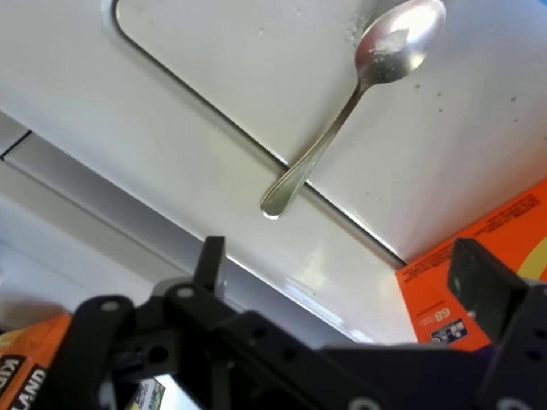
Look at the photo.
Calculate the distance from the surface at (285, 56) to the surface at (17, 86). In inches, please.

~6.4 in

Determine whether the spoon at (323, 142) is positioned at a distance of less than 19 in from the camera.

Yep

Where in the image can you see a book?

Not found

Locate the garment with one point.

Garment not found

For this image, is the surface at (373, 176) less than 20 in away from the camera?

Yep

